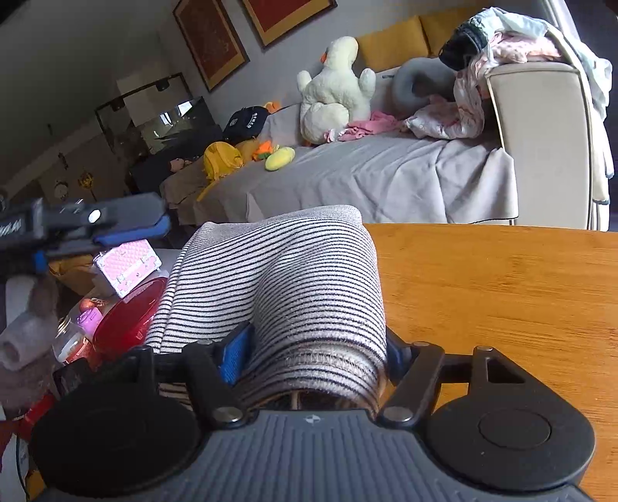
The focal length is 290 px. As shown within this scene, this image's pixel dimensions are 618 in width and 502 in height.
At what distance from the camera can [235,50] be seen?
177.3 cm

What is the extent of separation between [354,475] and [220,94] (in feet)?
9.167

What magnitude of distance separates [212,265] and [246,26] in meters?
2.292

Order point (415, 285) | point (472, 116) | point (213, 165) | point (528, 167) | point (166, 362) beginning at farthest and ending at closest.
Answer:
1. point (213, 165)
2. point (472, 116)
3. point (528, 167)
4. point (415, 285)
5. point (166, 362)

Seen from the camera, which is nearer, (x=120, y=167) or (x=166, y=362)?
(x=166, y=362)

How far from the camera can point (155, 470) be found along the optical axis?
38mm

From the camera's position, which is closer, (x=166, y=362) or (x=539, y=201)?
(x=166, y=362)

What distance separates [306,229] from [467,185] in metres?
0.634

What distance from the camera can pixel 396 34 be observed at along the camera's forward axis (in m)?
1.040

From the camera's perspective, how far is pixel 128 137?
211.5cm

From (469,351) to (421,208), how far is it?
2.255ft

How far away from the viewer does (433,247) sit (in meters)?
0.234

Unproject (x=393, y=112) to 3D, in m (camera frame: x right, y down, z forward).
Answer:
(0.360, -0.673, 1.132)

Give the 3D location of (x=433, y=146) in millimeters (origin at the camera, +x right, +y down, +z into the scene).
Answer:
(342, -328, 716)

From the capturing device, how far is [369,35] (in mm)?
1124

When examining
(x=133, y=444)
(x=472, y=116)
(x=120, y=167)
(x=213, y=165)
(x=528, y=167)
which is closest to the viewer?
(x=133, y=444)

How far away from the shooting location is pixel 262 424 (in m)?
0.054

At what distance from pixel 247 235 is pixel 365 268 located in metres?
0.077

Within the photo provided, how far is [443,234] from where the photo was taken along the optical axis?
0.243 m

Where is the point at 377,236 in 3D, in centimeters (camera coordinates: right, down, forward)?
(6.6, -2.7, 28.7)

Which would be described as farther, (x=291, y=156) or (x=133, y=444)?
(x=291, y=156)

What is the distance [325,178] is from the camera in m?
0.961

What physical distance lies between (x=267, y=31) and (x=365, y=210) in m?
1.640
